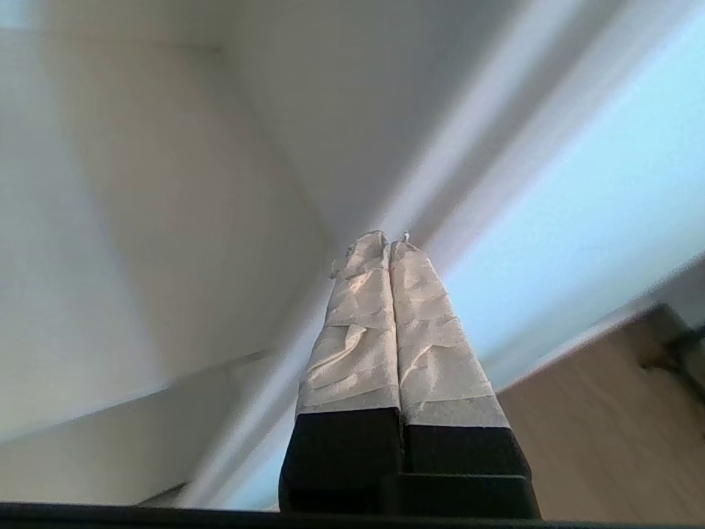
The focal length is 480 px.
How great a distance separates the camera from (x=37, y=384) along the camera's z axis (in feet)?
1.183

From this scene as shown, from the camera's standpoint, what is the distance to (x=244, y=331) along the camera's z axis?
472 mm

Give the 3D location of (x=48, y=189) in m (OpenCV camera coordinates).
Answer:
(-0.318, -0.078, 0.487)

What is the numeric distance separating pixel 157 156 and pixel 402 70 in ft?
1.042

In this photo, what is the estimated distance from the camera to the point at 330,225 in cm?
61.4

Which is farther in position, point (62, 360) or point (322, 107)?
point (322, 107)

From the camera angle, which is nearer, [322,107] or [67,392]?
[67,392]

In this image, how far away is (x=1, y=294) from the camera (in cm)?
39.5

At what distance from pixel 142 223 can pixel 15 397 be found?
216mm

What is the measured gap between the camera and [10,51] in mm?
591

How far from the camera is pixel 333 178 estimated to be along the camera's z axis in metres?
0.594

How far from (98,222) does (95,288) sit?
3.39 inches

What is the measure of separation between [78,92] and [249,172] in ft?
0.783

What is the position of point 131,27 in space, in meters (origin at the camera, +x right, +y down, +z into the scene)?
(-0.311, -0.332, 0.661)

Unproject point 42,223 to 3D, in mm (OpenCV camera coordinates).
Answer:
(-304, -40, 455)

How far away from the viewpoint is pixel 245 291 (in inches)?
19.90

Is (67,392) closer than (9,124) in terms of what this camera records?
Yes

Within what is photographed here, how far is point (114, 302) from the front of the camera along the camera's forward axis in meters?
0.434

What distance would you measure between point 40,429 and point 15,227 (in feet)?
0.674

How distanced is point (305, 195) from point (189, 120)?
0.199 m

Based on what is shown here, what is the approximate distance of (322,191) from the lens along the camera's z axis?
61.7cm
